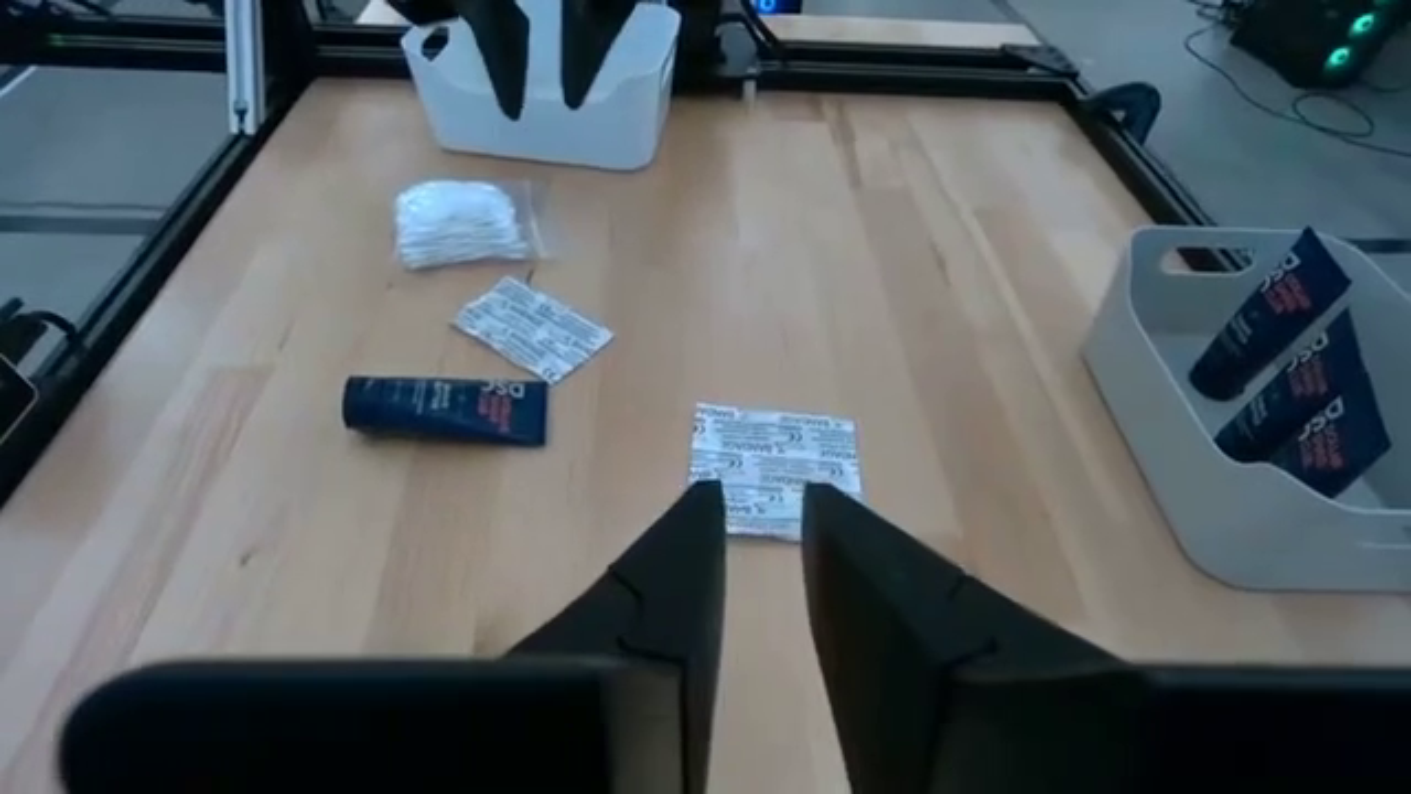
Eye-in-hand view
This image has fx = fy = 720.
How wide does the small dark blue tube at x=492, y=411 measure?
3.1 cm

depth of the small dark blue tube at x=492, y=411
38.3 cm

The small dark blue tube at x=492, y=411 — how long is it?
10.2 cm

